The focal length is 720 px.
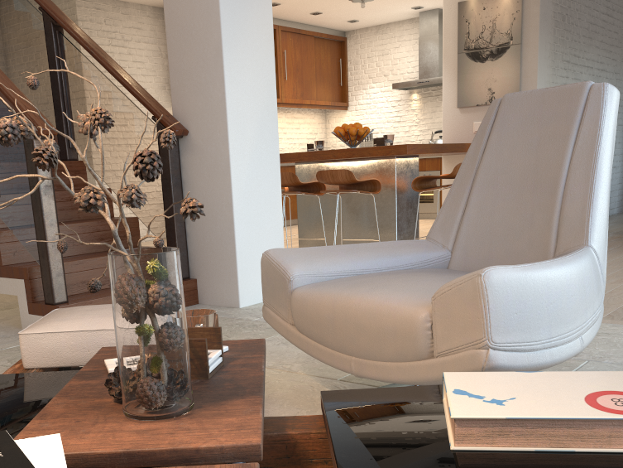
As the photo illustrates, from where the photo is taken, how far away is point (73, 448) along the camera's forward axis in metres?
1.04

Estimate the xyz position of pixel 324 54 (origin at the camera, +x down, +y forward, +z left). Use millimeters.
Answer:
(-2665, 11522, -185)

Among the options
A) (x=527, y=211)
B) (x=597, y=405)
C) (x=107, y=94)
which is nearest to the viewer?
(x=597, y=405)

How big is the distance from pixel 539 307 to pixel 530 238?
0.64m

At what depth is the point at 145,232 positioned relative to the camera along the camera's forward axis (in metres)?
9.18

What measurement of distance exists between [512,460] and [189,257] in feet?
11.8

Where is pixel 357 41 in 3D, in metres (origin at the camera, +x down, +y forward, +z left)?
(-2.90, 11.74, -0.68)

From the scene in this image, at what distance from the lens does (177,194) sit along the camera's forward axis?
14.5ft

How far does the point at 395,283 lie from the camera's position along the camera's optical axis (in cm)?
216

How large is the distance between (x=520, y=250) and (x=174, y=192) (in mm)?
2516

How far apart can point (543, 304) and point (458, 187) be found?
37.2 inches

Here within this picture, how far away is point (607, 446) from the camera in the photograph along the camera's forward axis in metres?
1.07

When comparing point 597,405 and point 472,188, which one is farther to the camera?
point 472,188

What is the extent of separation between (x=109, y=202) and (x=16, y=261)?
0.96m

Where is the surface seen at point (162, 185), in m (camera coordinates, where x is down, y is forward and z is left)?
(-0.29, 4.42, 0.90)

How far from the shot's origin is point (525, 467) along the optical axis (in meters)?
1.02

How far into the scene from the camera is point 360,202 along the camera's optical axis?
20.3 feet

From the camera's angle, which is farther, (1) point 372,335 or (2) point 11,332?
(2) point 11,332

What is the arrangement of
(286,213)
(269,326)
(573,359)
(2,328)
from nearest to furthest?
(573,359)
(269,326)
(2,328)
(286,213)

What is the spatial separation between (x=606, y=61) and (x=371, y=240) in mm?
4726

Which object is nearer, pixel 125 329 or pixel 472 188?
pixel 125 329

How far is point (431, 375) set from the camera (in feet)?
6.01

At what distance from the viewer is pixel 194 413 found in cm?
118
